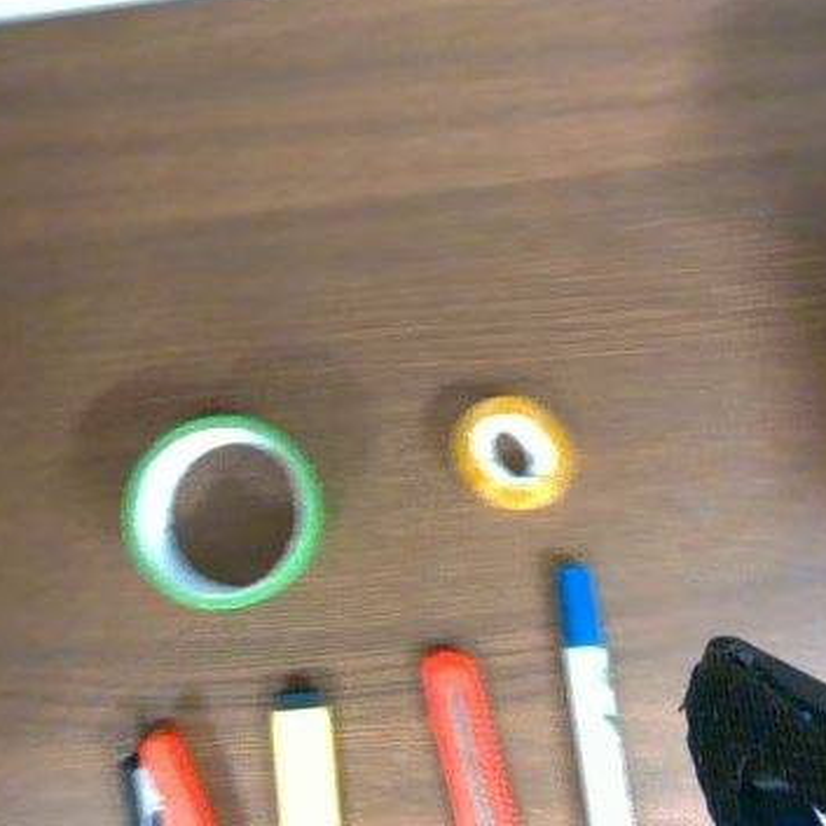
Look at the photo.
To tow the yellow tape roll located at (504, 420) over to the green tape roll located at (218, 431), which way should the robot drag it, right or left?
left

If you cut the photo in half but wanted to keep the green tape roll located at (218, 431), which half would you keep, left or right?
left

